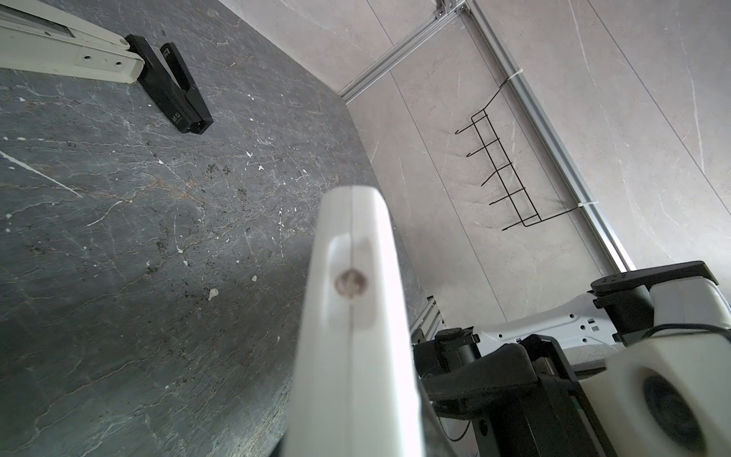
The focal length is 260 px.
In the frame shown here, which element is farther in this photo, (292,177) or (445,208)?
(445,208)

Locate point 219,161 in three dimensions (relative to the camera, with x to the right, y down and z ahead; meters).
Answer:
(-0.193, -0.068, 0.338)

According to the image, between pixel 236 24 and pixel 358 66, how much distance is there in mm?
434

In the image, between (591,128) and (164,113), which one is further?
(591,128)

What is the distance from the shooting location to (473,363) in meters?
0.145

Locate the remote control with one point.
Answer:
(351, 317)

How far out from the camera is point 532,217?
710 millimetres

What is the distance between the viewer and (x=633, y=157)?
62.1 cm

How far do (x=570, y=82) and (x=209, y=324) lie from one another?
0.921 m

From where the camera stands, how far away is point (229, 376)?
0.244 meters

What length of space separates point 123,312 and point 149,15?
36.0cm

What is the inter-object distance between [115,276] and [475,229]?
782 millimetres

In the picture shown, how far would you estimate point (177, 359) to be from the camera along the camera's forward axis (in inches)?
8.53

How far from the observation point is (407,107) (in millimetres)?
868

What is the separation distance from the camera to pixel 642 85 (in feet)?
2.014

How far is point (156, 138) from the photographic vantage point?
0.279 metres

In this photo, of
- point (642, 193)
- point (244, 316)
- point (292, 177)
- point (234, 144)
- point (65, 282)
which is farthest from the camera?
point (642, 193)

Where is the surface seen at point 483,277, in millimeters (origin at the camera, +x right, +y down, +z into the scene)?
(354, 172, 767)
